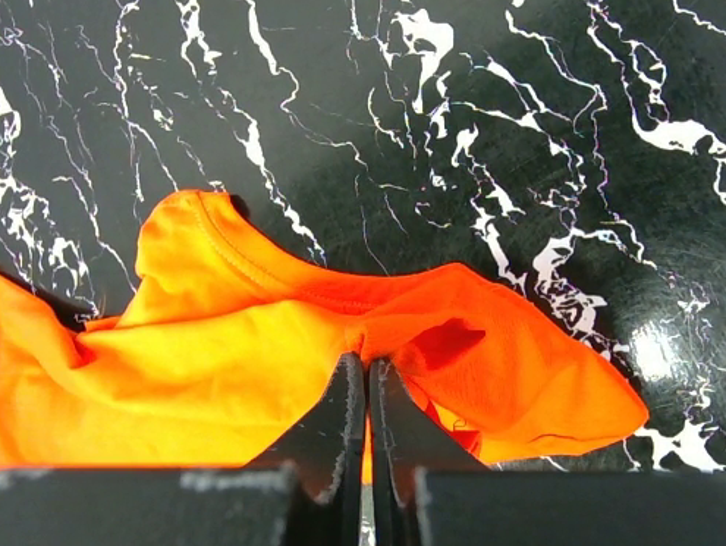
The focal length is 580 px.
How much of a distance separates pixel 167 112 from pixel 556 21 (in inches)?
10.05

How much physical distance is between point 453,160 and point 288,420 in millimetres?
172

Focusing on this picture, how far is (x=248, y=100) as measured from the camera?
14.63 inches

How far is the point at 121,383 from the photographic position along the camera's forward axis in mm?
367

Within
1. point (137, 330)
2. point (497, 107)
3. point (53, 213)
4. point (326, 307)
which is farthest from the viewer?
point (53, 213)

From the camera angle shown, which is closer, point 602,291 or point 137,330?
point 602,291

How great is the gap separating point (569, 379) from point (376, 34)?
0.720 feet

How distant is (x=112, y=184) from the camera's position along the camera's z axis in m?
0.421

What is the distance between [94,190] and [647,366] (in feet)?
1.265

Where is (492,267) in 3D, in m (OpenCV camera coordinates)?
(0.070, -0.003, 0.309)

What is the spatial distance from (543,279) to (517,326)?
6.9 centimetres

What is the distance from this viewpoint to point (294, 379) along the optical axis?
329mm

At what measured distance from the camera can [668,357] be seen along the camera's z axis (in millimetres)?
274

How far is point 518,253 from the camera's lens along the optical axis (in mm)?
303

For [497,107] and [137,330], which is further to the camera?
[137,330]

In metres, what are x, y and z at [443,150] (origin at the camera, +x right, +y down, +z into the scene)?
(0.045, -0.067, 0.319)

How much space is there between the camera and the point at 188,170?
15.45 inches

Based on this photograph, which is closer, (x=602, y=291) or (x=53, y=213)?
(x=602, y=291)

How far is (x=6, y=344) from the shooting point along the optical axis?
43.4 cm

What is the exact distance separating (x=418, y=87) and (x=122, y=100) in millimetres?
223

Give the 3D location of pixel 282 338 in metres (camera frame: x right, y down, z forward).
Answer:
(-0.047, 0.038, 0.333)

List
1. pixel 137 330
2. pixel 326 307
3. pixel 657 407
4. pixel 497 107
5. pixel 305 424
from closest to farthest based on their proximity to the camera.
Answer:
pixel 305 424 < pixel 657 407 < pixel 497 107 < pixel 326 307 < pixel 137 330

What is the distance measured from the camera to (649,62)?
0.907 ft
